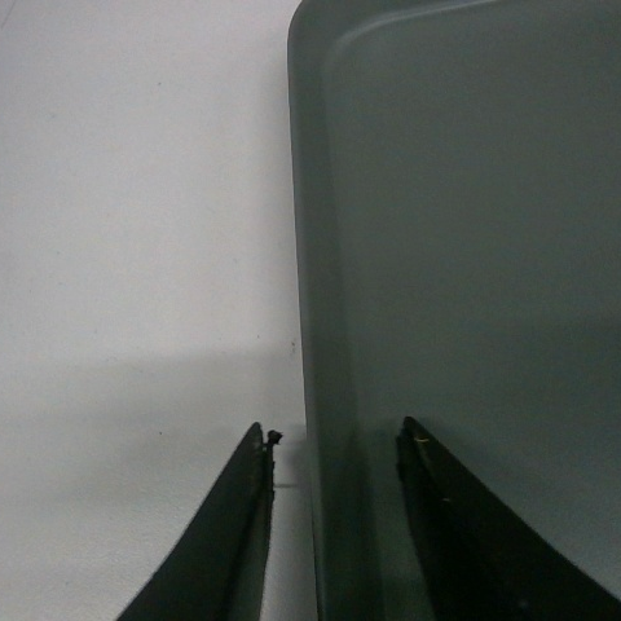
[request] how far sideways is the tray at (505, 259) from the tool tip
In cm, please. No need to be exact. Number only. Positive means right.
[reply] 4
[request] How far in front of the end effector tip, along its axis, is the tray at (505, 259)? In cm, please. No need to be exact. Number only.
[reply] 3
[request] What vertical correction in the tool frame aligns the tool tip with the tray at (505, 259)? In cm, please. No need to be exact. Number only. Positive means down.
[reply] -2
